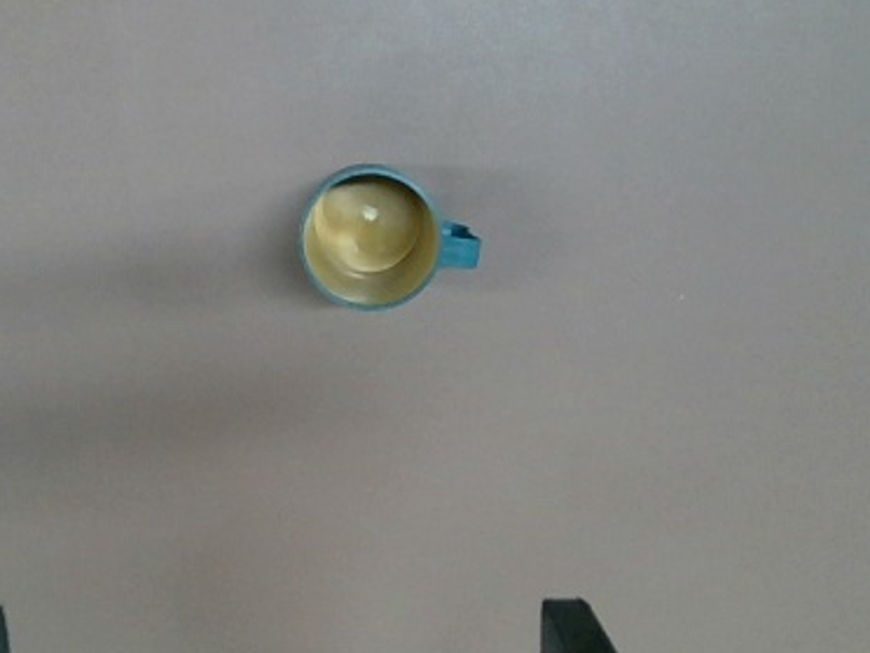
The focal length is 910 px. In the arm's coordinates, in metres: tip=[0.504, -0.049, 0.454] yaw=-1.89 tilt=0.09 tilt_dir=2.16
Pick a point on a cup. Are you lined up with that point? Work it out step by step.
Cup: at (375, 239)
Where the gripper would land: (349, 254)
Error right in the image ≈ 0.018 m
Error up in the image ≈ 0.010 m
Image right, in the arm's axes = (cos(yaw), sin(yaw)) = (cos(-1.89), sin(-1.89)) = (-0.314, -0.949)
Image up, in the arm's axes = (-sin(yaw), cos(yaw)) = (0.949, -0.314)
Move = error right × image right + error up × image up = 0.018 × (-0.314, -0.949) + 0.010 × (0.949, -0.314) = (0.004, -0.020) m
New position = tip + move = (0.504, -0.049) + (0.004, -0.020) = (0.508, -0.069) m
Length of the move = √(0.004² + (-0.020)²) = 0.02040 m
Lined up (within 0.02 m)? 0.02040 ≥ 0.02, so no
